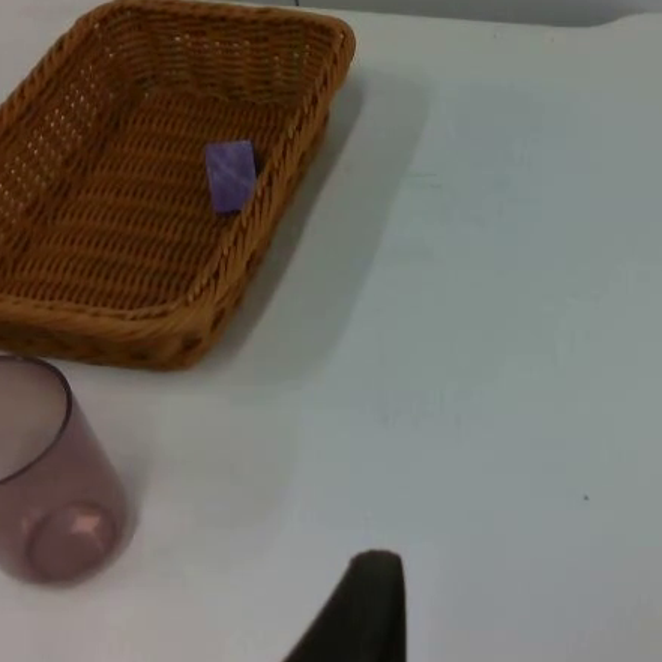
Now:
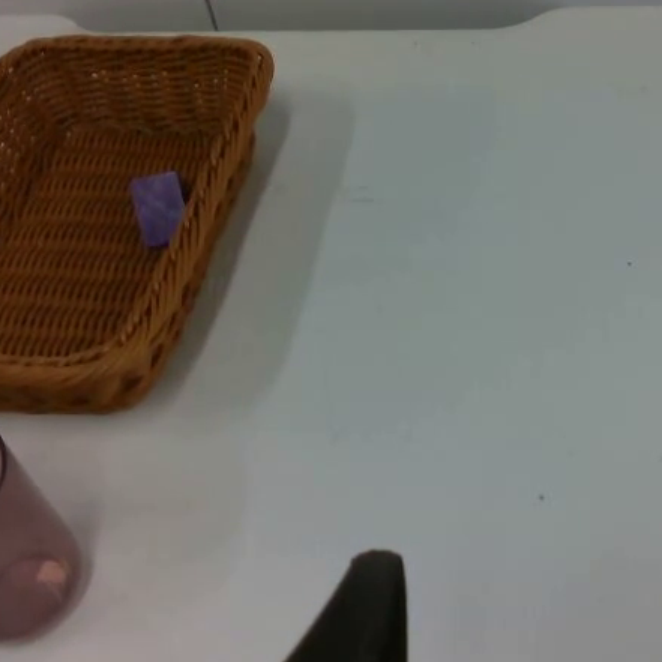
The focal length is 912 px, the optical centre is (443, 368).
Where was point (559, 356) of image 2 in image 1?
[615, 360]
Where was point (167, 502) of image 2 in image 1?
[215, 464]
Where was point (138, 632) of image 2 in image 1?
[178, 589]
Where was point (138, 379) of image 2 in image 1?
[198, 340]
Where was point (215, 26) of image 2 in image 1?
[297, 3]
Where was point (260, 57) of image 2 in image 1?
[343, 36]
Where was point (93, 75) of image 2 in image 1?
[176, 39]
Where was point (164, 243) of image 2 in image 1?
[234, 210]
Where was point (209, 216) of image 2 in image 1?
[281, 188]
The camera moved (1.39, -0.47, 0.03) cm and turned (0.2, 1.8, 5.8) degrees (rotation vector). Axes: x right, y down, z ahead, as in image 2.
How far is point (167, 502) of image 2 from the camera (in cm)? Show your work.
In image 1: (215, 464)
Lens distortion: small
Corrected for the turn = (215, 464) rotated by (-0.2, -1.8, -5.8) degrees = (195, 492)
Disparity in x = 195 − 167 = 28 px
Pixels from centre = 195 − 443 = -248 px
Depth = (focal length × move right − pixels from centre × move ahead) / disparity = (912 × 1.39 − (-248) × 0.03) / 28 = (1267.68 − (-7.44)) / 28 = 1275.12 / 28 = 45.5 cm
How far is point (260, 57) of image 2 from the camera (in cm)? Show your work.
In image 1: (343, 36)
Lens distortion: small
Corrected for the turn = (343, 36) rotated by (-0.2, -1.8, -5.8) degrees = (281, 51)
Disparity in x = 281 − 260 = 21 px
Pixels from centre = 281 − 443 = -162 px
Depth = (focal length × move right − pixels from centre × move ahead) / disparity = (912 × 1.39 − (-162) × 0.03) / 21 = (1267.68 − (-4.86)) / 21 = 1272.54 / 21 = 60.6 cm
